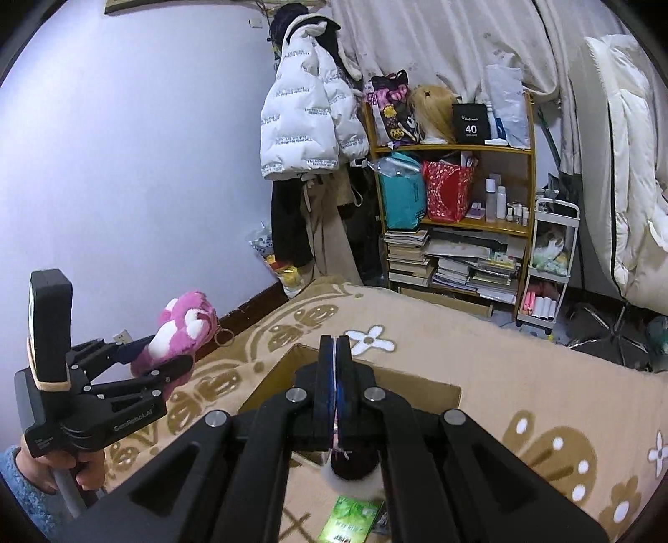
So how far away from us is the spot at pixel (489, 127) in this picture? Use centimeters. 71.7 centimetres.
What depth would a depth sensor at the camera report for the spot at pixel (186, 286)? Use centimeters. 113.5 centimetres.
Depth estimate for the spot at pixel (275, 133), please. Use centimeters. 82.5 centimetres.
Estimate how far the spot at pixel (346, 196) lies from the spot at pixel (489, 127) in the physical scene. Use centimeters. 72.4 centimetres.
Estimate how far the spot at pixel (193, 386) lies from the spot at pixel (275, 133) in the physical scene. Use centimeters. 84.7 centimetres.
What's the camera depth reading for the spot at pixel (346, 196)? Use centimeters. 118.4 centimetres.
